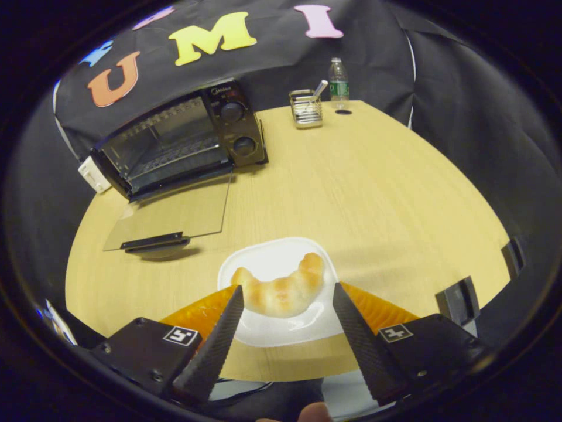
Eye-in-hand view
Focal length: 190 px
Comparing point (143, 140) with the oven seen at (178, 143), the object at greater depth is the oven seen at (178, 143).
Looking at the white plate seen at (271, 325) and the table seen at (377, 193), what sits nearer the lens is the white plate.
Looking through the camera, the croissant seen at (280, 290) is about 7 inches away.
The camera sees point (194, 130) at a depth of 16 inches.
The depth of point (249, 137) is 12 inches.
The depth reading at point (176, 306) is 8 inches.
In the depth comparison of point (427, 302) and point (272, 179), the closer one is point (427, 302).
